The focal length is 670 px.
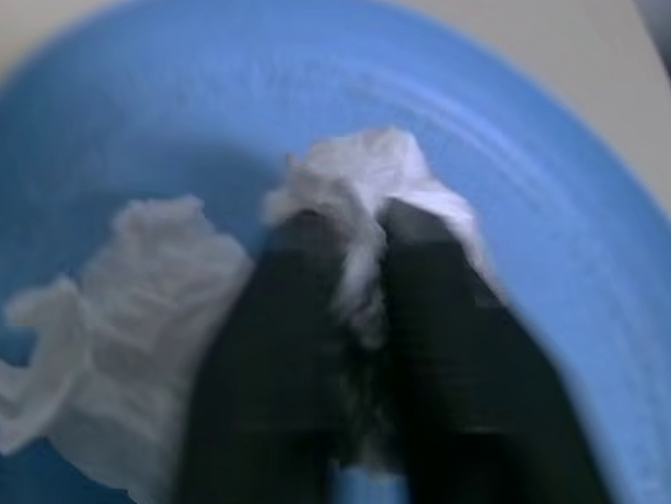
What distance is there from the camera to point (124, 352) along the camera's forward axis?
3.71 inches

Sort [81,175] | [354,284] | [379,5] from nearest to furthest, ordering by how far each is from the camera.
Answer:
1. [354,284]
2. [81,175]
3. [379,5]

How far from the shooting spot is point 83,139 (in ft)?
0.461

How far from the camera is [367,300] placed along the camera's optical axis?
82 mm

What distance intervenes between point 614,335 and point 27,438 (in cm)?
16.4

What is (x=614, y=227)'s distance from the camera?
8.41 inches

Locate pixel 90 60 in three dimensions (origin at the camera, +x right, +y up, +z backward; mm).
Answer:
(-55, 43, -142)

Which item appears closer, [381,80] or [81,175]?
[81,175]

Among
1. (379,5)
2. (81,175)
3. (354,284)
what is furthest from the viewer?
(379,5)

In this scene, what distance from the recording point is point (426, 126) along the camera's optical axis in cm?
20.9

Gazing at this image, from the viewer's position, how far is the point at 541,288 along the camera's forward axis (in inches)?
8.01

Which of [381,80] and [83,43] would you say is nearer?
[83,43]

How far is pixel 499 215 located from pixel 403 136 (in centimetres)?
10.9

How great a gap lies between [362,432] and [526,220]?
0.485 feet

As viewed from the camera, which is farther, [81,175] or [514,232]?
[514,232]

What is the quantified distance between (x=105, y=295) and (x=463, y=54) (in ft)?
0.480

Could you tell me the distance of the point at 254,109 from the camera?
18.1 cm

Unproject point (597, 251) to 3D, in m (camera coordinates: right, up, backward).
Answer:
(0.080, 0.001, -0.214)

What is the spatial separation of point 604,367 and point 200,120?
130 millimetres

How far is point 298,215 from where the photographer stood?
8.9cm

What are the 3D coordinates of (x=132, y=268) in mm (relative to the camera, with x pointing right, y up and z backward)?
(-31, -2, -101)

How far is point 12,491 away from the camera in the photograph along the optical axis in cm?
10.4
